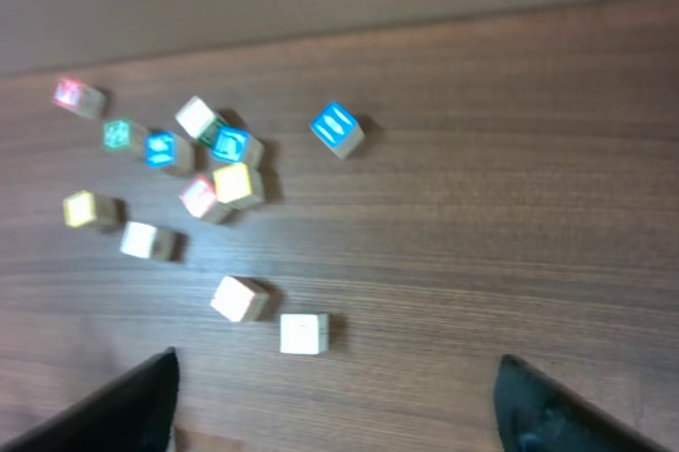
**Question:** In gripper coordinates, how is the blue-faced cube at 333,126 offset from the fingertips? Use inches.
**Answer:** left by 0.2 inches; up by 0.2 inches; forward by 10.7 inches

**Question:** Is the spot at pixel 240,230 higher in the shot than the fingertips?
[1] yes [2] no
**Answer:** [1]

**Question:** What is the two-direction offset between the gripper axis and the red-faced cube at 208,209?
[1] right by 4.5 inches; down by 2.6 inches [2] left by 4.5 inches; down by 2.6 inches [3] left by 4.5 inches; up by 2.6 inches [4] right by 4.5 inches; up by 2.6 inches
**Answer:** [2]

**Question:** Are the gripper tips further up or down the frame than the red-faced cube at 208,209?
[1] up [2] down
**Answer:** [2]

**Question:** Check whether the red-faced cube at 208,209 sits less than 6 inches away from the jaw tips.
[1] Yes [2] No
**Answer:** [2]

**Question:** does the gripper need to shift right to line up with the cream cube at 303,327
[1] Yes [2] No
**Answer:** [2]

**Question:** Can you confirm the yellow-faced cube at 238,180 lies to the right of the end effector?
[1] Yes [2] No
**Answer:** [2]

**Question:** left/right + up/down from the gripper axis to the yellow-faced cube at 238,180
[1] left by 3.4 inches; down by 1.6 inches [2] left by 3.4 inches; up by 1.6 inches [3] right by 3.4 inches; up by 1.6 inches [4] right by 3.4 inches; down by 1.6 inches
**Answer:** [1]

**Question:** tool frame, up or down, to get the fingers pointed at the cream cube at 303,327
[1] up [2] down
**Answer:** [2]

